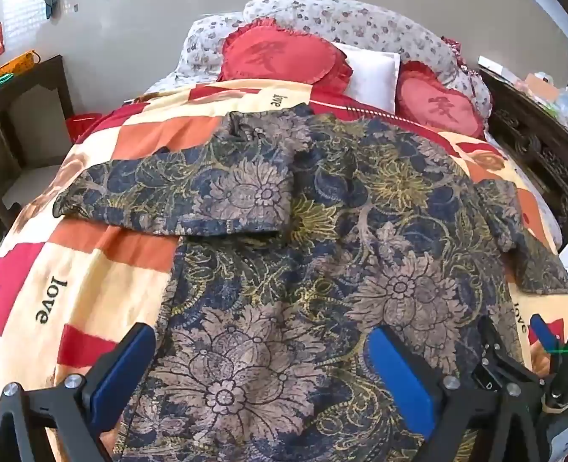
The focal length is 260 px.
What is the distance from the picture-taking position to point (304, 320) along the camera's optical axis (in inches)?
8.58

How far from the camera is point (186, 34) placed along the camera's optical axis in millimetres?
953

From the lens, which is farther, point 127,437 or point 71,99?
point 71,99

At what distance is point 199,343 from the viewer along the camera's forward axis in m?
0.195

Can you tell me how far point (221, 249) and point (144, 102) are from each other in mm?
424

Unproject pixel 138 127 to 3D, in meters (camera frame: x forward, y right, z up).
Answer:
(0.368, -0.241, 0.182)

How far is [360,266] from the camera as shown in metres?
0.259

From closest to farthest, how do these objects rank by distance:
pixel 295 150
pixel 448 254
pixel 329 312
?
pixel 329 312, pixel 448 254, pixel 295 150

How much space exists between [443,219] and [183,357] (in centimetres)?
33.8

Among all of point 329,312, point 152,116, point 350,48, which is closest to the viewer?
point 329,312

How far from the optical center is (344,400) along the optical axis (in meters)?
0.172

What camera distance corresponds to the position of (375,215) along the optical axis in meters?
0.304

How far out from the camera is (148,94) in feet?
1.640

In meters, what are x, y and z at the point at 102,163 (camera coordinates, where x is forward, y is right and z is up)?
(0.296, -0.254, 0.102)

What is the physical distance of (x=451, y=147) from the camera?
17.09 inches

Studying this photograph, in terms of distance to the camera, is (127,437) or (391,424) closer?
(127,437)

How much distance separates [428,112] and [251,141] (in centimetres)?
76.8

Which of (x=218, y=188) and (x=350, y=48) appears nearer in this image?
(x=218, y=188)

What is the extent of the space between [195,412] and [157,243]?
0.576 feet

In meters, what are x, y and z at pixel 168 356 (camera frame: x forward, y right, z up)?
(0.183, -0.095, -0.104)

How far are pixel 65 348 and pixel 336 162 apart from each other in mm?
365

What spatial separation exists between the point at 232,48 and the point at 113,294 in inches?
33.77

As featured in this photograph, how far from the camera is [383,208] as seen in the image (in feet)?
1.013
